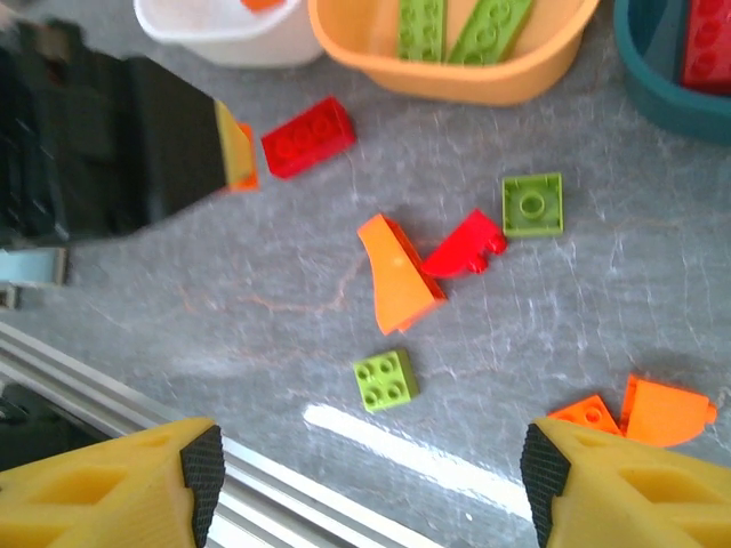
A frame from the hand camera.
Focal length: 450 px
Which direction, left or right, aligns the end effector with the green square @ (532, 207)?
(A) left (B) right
B
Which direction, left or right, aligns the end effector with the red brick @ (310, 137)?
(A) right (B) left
B
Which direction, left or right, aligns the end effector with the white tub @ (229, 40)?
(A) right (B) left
B
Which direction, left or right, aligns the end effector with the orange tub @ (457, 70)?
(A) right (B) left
A
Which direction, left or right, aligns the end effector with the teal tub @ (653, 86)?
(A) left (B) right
B
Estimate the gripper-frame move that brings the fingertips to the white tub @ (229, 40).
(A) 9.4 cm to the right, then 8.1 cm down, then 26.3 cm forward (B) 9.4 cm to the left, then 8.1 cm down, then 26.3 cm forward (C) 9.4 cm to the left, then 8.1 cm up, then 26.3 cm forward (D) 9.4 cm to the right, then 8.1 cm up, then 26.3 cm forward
C
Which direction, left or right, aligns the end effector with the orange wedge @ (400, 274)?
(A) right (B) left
A
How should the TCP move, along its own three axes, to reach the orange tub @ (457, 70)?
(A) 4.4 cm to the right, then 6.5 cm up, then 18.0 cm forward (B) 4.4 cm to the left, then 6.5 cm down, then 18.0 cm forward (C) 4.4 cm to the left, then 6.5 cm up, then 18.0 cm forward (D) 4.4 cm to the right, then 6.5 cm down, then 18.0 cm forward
A
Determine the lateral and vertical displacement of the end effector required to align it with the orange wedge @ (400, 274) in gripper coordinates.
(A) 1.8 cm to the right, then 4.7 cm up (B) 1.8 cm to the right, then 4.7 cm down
B
